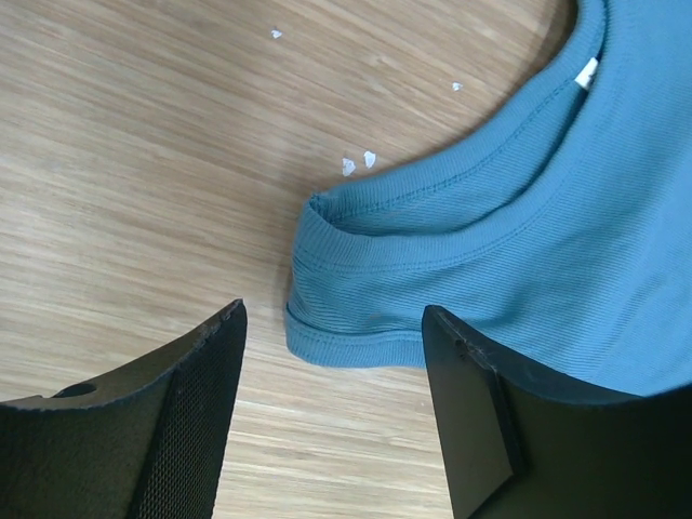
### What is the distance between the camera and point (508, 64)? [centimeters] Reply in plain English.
From where the picture was taken, point (508, 64) is about 19 centimeters away.

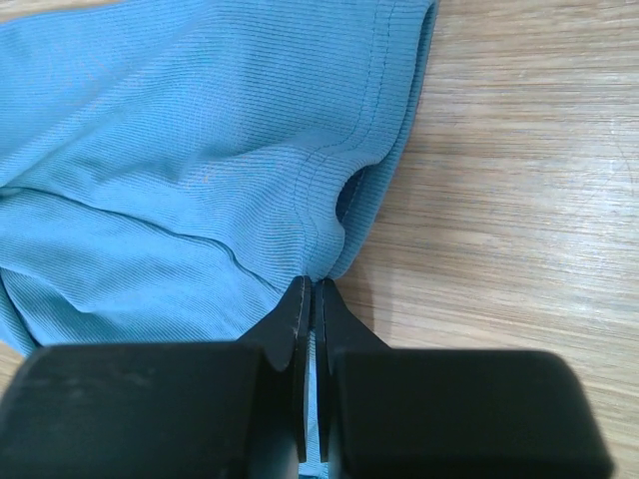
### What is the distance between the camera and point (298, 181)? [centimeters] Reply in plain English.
From where the picture was taken, point (298, 181) is about 14 centimeters away.

